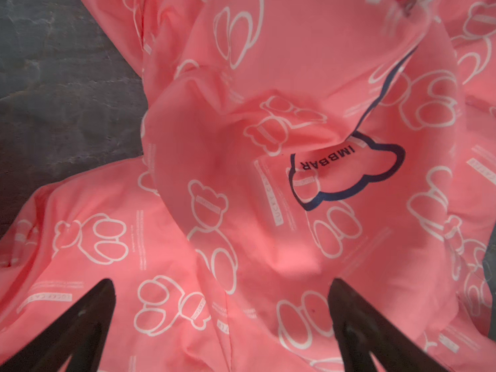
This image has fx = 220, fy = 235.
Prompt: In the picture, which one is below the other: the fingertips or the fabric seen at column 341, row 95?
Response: The fingertips.

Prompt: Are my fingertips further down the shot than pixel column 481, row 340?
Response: No.

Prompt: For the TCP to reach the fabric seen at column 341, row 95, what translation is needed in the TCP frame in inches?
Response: Right by 2.3 in, up by 2.7 in, forward by 1.8 in.

